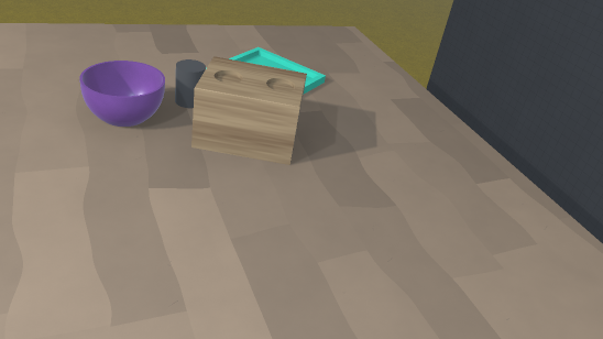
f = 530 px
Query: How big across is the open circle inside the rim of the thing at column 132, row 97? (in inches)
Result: 3
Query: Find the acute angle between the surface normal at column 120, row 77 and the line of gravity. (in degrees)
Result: 77
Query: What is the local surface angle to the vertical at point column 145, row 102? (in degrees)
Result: 5
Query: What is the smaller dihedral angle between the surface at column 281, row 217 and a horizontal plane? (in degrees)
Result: 0
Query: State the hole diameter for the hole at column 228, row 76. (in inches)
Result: 1
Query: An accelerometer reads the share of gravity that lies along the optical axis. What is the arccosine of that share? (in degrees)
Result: 55
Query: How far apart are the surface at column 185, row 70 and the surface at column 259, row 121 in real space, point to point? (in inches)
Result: 5
